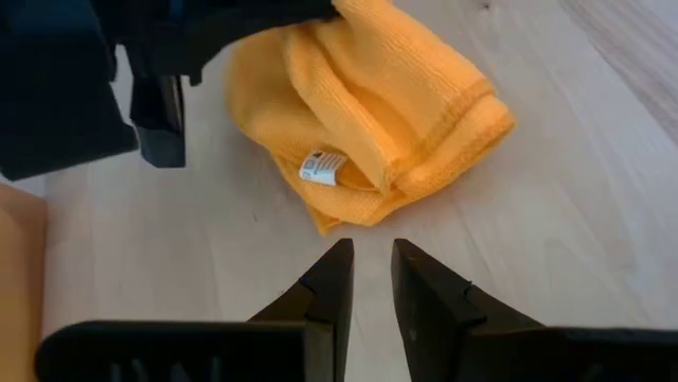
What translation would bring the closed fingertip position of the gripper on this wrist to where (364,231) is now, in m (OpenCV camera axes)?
(0.003, 0.001, 0.080)

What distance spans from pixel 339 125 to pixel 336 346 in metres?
0.118

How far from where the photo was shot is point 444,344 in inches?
2.48

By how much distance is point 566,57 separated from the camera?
0.183 metres

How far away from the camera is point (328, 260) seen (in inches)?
3.34

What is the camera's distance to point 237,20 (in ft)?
0.459

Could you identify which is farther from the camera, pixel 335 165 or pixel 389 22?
pixel 335 165

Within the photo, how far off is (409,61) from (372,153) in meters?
0.042

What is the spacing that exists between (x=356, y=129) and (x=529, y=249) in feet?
0.328

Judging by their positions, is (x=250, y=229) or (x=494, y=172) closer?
(x=494, y=172)

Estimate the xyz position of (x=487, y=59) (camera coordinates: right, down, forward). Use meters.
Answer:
(0.084, -0.077, 0.196)

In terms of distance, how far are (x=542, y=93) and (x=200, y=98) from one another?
0.747 ft

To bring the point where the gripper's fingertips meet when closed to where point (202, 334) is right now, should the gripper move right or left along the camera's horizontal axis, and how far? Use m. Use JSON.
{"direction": "left", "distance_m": 0.024}

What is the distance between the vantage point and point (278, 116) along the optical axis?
19.0cm

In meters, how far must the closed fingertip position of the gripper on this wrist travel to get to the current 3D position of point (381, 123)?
0.073

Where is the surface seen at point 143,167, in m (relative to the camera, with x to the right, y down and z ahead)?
(-0.149, -0.021, 0.256)

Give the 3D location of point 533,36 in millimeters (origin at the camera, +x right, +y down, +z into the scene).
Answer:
(108, -89, 192)

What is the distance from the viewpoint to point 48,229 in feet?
0.877

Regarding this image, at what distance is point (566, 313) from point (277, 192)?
163 mm

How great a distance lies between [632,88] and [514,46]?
62 mm

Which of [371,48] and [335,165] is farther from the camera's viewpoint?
[335,165]

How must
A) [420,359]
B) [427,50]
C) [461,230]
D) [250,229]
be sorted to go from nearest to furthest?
[420,359], [427,50], [461,230], [250,229]

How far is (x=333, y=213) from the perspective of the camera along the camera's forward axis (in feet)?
0.601

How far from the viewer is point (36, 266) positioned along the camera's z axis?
0.247m

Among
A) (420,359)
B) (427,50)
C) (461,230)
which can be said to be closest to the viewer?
(420,359)

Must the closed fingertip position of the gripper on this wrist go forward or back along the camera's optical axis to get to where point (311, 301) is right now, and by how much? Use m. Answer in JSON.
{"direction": "back", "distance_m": 0.046}

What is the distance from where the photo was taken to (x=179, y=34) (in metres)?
0.133
